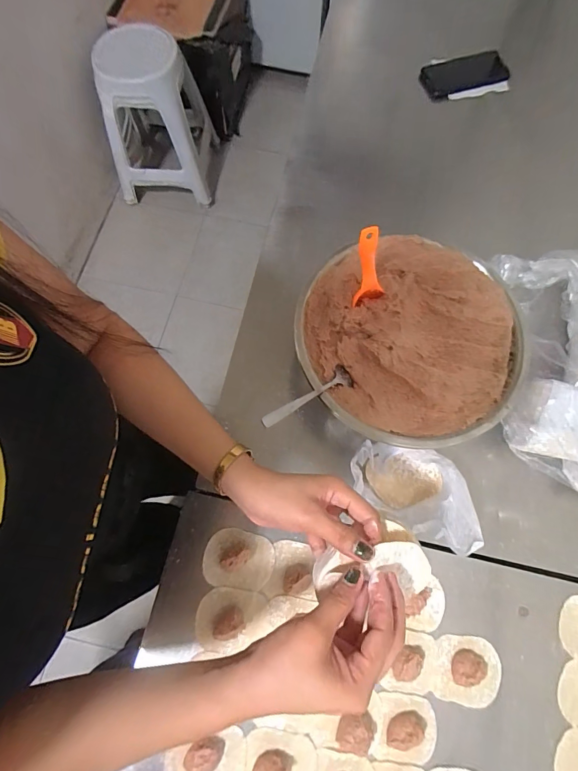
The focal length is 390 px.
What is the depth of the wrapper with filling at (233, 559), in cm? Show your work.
Opposite edges: (202, 559), (274, 559)
Actual size: about 9.3 cm
Apparent size = 274 - 202 = 72 px
Depth = focal length * actual size / apparent size = 390 * 9.3 / 72 = 50.4 cm
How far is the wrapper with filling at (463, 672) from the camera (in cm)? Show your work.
Opposite edges: (467, 635), (467, 708)
Actual size: about 8.8 cm
Apparent size = 708 - 635 = 73 px
Depth = focal length * actual size / apparent size = 390 * 8.8 / 73 = 47.0 cm
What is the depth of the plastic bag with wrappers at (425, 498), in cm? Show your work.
Opposite edges: (352, 458), (483, 542)
Actual size: about 20.1 cm
Apparent size = sqrt((483 - 352)^2 + (542 - 458)^2) = 156 px
Depth = focal length * actual size / apparent size = 390 * 20.1 / 156 = 50.3 cm
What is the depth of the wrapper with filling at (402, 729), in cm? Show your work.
Opposite edges: (402, 693), (402, 763)
Actual size: about 8.2 cm
Apparent size = 763 - 693 = 70 px
Depth = focal length * actual size / apparent size = 390 * 8.2 / 70 = 45.7 cm
